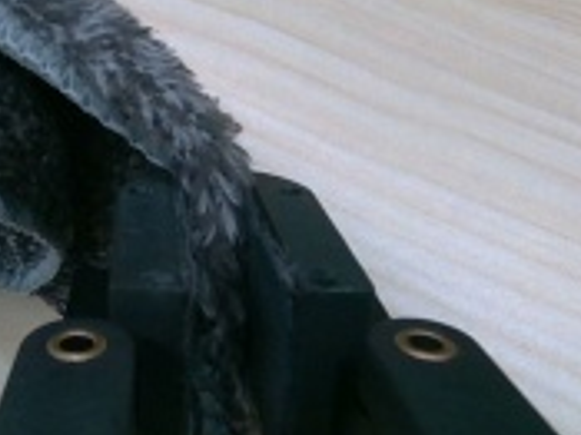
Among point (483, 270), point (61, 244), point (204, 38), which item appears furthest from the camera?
point (204, 38)

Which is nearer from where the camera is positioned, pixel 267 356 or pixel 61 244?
pixel 267 356

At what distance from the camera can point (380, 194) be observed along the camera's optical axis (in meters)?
0.21

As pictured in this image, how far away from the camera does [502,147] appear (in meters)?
0.22

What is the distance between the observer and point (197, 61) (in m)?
0.22

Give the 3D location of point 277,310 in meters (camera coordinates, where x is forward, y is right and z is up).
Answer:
(0.083, -0.002, -0.010)

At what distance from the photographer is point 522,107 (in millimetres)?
224

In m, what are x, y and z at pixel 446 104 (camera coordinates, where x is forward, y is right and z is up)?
(0.222, 0.044, 0.033)

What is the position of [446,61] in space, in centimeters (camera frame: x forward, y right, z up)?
(22.9, 4.5, 4.7)

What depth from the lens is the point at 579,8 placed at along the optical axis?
0.795 feet

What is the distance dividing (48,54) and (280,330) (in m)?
0.05

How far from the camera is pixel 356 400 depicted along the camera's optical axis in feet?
0.26

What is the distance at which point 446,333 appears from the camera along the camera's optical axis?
7.9 cm

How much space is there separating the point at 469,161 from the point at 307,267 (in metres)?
0.14

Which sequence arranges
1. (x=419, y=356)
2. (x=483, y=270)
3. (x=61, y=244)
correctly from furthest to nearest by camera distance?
(x=483, y=270) → (x=61, y=244) → (x=419, y=356)

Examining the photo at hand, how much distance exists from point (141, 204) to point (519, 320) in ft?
0.42

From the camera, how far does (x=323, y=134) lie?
214 millimetres

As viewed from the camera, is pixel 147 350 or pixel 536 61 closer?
pixel 147 350

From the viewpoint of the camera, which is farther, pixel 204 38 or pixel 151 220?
pixel 204 38

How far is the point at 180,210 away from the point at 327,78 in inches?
5.39

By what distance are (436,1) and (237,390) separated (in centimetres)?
17.9

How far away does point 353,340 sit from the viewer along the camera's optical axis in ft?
0.26
